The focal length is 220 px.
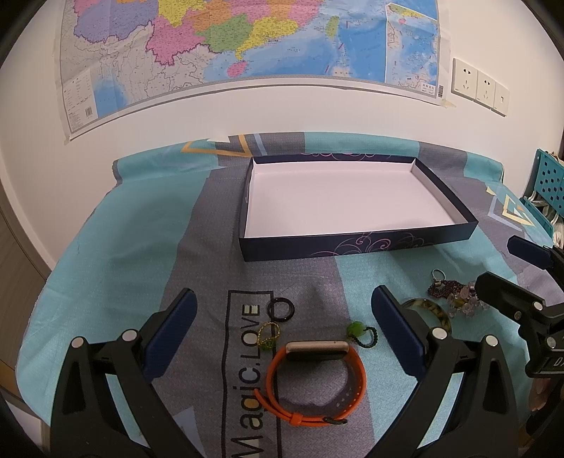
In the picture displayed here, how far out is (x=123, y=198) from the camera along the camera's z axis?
31.8cm

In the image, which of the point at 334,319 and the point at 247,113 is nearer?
the point at 334,319

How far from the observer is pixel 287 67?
307 mm

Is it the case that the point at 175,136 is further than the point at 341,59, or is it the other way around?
the point at 175,136

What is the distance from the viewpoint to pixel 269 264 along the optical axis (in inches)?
8.19

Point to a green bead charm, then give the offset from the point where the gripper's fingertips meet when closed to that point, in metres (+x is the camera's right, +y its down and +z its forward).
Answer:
(359, 332), offset (0.058, 0.046, 0.014)

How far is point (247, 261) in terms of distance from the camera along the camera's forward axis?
0.21m

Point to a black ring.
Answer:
[280,308]

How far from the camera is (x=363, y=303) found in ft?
0.56

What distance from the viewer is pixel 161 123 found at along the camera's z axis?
1.179 feet

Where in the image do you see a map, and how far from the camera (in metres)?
(229, 45), 0.273 metres

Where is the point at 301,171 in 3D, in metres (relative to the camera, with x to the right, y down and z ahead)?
(0.029, -0.089, 0.339)

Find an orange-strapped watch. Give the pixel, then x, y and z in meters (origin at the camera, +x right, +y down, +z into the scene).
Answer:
[313,381], at (0.021, 0.108, 0.124)

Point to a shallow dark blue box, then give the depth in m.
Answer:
(356,243), 0.202 m

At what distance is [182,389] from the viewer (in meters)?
0.11

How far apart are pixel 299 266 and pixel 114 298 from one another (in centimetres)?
20.1

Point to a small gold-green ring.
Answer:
(268, 335)

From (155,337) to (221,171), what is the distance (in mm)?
329

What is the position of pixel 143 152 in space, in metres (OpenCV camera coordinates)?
(-0.306, -0.165, 0.383)

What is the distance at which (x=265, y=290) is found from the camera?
185 millimetres

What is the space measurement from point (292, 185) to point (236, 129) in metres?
0.18

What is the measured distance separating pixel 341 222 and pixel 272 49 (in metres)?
0.32

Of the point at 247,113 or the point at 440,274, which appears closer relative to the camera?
the point at 440,274
